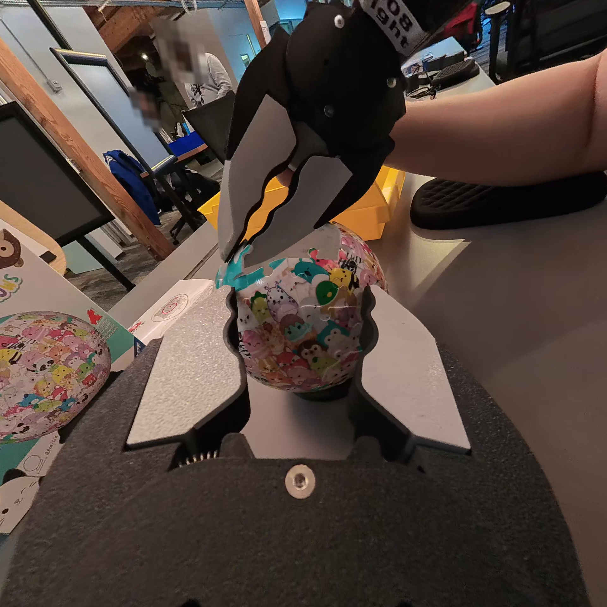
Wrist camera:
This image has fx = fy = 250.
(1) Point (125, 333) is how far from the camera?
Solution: roughly 311 mm
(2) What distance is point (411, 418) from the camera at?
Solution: roughly 65 mm
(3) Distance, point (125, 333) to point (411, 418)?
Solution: roughly 347 mm
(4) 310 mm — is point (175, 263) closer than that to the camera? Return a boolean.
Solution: false
